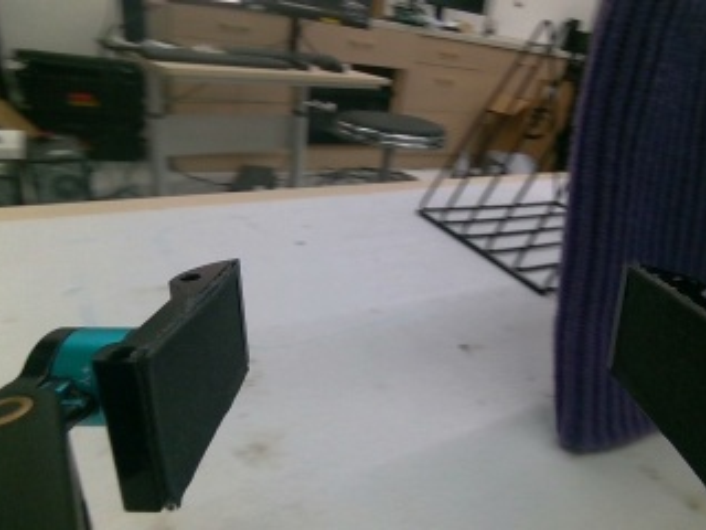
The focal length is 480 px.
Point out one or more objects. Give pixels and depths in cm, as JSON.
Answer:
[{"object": "beanie", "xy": [685, 188], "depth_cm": 16.8}]

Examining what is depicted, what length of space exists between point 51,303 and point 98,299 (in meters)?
0.022

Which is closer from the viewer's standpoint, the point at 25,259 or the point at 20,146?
the point at 25,259

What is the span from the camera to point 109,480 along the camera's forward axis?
173 mm

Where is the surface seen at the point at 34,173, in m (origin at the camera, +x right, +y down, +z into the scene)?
(-0.936, -0.270, 1.461)

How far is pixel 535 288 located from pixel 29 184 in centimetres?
153.5

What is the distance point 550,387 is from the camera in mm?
239

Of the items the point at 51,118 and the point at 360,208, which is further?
the point at 51,118

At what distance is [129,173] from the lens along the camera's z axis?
98.77 inches

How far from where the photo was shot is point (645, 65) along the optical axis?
0.143 meters

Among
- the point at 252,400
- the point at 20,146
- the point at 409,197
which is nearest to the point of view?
the point at 252,400

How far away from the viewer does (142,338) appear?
69 mm

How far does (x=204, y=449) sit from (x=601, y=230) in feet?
0.485

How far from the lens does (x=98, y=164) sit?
8.423 ft

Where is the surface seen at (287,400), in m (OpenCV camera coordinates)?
(-0.028, 0.060, 0.215)

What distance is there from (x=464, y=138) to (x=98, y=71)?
2.230 meters

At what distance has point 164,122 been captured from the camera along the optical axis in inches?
68.79

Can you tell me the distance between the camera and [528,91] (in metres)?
3.254
